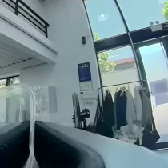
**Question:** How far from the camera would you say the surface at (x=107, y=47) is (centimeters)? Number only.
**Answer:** 330.2

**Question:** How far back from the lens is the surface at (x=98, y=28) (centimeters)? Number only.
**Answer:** 342.4

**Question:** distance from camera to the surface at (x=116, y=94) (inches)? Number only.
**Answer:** 105.4

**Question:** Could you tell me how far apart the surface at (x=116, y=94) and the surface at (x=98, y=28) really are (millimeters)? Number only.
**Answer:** 1943

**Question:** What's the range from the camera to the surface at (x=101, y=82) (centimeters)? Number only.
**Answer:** 317.9

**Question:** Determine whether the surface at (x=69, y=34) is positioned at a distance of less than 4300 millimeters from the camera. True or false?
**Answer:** true

